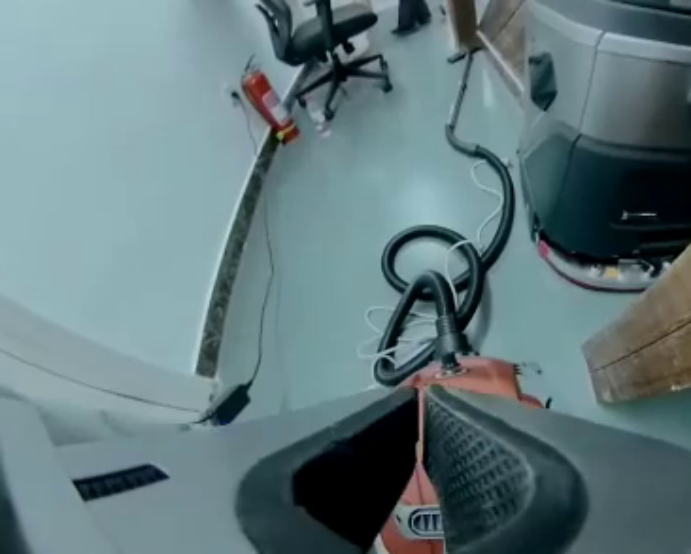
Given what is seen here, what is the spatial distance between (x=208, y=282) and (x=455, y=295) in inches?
37.26

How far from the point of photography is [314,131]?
1.627 meters

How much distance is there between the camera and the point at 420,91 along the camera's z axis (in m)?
1.399

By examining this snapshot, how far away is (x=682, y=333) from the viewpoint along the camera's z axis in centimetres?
20.2

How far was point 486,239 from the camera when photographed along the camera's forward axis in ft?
2.706

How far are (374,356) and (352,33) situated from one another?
5.236ft

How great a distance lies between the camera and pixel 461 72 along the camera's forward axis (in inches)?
52.95

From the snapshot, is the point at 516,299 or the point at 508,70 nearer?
the point at 516,299

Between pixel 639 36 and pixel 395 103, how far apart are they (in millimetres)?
1460

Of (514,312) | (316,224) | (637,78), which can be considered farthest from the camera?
(316,224)

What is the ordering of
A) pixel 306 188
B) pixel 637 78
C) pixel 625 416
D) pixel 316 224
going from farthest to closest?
pixel 306 188
pixel 316 224
pixel 625 416
pixel 637 78

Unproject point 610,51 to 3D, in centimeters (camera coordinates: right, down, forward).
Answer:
(31.7, -28.6, 19.3)

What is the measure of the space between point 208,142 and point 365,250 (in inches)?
34.56

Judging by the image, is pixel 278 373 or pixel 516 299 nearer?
pixel 516 299

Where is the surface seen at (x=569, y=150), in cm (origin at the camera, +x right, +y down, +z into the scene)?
(38.0, -22.0, 36.6)

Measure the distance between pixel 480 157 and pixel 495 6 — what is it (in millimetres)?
902

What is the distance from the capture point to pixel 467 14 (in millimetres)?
1300

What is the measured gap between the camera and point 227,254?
1266 millimetres

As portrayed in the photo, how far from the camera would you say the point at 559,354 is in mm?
585

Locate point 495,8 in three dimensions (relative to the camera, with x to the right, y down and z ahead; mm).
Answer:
(672, -1359, 940)

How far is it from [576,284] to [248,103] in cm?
176.2

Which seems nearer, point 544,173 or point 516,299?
point 544,173

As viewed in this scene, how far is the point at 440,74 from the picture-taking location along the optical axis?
4.651ft
